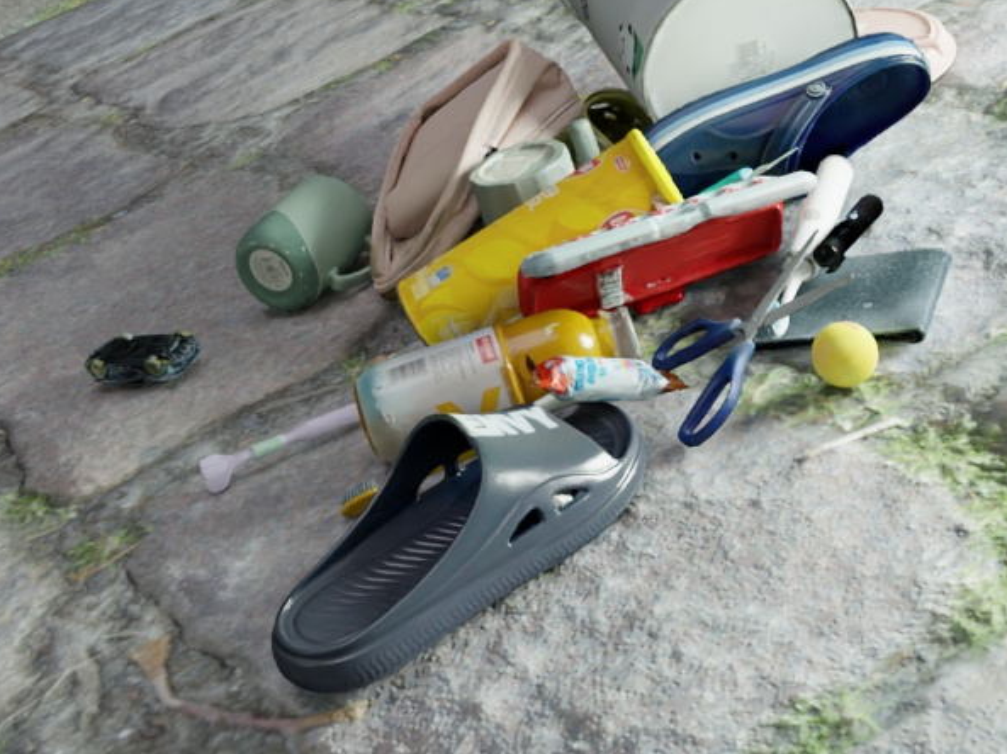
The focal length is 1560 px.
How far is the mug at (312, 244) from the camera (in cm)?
134.0
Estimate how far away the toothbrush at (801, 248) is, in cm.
108.5
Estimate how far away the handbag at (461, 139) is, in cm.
131.0
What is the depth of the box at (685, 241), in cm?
107.3
